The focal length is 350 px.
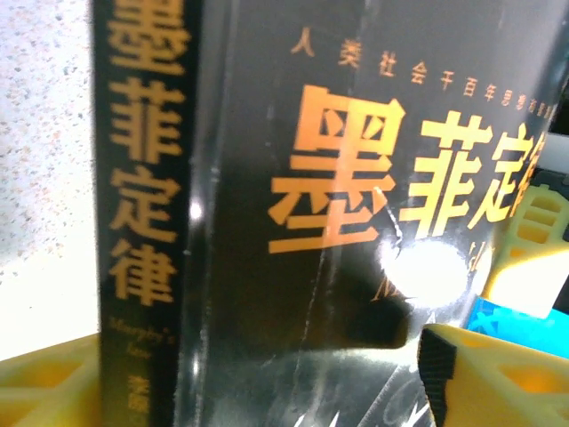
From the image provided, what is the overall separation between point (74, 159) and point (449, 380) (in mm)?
279

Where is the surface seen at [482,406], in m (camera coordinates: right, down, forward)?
(0.037, 0.036, 0.064)

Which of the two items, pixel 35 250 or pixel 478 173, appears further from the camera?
pixel 35 250

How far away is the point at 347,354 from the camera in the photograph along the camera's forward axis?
0.09 m

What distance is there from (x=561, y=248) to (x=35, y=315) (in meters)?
0.30

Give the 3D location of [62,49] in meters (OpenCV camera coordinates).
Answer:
(-0.162, -0.119, 0.249)

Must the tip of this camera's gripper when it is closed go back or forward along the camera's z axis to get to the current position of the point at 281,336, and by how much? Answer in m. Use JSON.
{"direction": "back", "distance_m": 0.023}

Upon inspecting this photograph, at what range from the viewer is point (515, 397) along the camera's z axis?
5.7 centimetres

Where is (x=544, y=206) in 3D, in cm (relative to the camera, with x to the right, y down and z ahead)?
(11.0, -0.3, 14.5)

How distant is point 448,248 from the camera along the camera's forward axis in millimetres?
98

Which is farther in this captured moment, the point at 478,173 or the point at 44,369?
the point at 478,173

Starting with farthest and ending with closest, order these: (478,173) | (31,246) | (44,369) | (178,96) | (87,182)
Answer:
(87,182) > (31,246) > (478,173) > (44,369) > (178,96)

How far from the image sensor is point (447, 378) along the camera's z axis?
77 mm

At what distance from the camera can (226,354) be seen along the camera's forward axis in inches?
2.41

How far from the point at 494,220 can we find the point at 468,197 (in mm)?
24

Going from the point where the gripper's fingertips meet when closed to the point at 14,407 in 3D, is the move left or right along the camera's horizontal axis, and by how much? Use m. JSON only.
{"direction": "left", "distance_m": 0.047}

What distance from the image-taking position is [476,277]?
119mm

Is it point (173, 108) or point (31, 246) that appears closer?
point (173, 108)

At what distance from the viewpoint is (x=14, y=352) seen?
22.1 centimetres

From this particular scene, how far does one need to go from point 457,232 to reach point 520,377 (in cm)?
4.1

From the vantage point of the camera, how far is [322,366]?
8.2 centimetres

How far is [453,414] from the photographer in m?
0.07

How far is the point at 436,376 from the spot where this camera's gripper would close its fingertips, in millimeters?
37

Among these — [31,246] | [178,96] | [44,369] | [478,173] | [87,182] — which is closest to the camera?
[178,96]

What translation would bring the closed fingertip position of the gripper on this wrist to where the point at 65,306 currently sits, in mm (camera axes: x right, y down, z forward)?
(-163, 35, 161)

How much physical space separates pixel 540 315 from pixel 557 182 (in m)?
0.06

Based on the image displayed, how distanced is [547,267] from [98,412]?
0.488 ft
